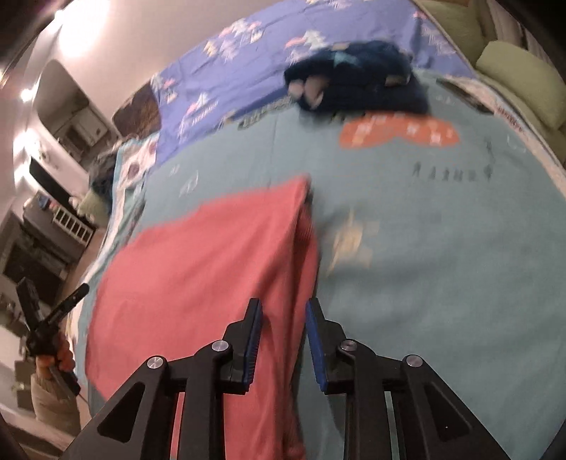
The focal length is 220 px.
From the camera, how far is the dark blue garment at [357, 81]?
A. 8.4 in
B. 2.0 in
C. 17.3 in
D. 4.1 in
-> A.
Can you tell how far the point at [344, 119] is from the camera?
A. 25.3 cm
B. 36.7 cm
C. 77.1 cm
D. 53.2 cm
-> A.
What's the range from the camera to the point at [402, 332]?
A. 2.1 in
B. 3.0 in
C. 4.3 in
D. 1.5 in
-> C.
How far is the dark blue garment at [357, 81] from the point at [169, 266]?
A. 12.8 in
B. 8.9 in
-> A.
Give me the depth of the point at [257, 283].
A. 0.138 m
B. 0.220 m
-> A.
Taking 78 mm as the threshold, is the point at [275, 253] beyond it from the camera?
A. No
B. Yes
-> B.
